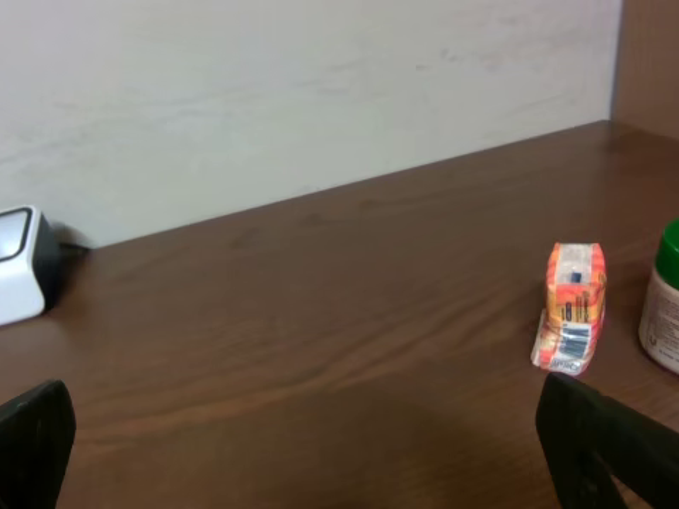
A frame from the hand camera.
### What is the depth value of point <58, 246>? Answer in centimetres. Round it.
55 cm

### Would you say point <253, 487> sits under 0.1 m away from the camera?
No

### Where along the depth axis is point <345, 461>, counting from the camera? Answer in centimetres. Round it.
28 cm

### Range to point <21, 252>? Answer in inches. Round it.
18 in

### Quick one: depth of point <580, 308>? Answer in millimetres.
281 mm

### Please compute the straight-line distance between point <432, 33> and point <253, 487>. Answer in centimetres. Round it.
54 cm

